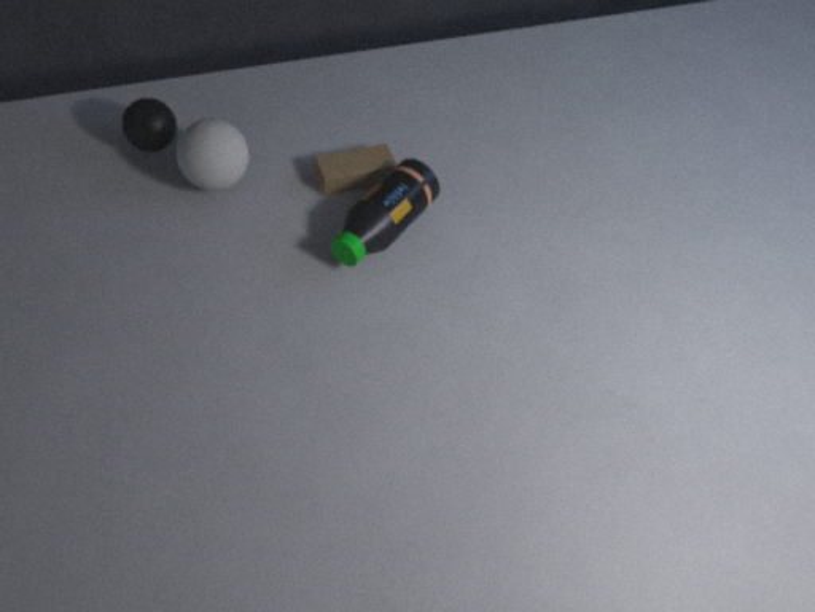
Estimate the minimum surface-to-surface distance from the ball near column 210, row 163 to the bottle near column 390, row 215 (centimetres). 10.8
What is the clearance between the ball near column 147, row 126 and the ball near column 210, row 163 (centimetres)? 2.0
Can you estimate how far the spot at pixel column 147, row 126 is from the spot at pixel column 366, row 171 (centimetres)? 21.2
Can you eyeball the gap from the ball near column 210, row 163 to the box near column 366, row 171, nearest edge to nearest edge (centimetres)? 6.4
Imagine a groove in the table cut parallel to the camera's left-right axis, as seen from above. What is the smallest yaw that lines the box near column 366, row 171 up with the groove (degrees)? 21
